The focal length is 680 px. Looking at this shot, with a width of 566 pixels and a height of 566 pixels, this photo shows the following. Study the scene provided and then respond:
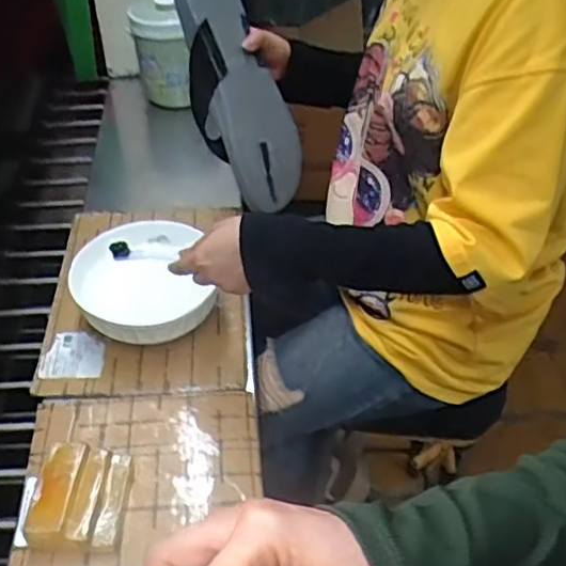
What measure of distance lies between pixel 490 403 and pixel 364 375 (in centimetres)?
21.5

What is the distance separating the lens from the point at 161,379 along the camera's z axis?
0.760 metres

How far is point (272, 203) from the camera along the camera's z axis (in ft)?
2.913

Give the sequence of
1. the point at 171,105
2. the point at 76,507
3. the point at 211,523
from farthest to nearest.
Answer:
1. the point at 171,105
2. the point at 76,507
3. the point at 211,523

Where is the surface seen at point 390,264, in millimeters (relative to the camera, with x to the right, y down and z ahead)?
(103, -17, 674)

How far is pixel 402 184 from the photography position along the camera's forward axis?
800 millimetres

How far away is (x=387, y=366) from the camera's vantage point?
0.889 m

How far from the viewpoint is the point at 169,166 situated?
1.284 meters

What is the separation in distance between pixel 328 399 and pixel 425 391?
0.128m

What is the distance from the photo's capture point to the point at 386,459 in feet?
5.141

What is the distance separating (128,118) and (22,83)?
0.219m

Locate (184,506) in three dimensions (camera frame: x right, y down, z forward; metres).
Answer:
(-0.095, 0.215, 0.640)

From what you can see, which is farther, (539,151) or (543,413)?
(543,413)

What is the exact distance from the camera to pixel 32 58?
4.343ft

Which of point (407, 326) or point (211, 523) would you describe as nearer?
point (211, 523)

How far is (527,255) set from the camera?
0.643 meters

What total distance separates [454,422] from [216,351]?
0.396 meters

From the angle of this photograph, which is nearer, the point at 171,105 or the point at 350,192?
the point at 350,192

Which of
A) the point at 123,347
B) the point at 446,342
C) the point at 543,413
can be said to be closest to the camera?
the point at 123,347

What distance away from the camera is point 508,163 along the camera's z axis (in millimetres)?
634

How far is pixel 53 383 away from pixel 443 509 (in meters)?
0.569

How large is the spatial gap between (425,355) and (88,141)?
77.8 centimetres

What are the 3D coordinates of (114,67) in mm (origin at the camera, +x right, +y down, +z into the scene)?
(-336, -428, 1376)
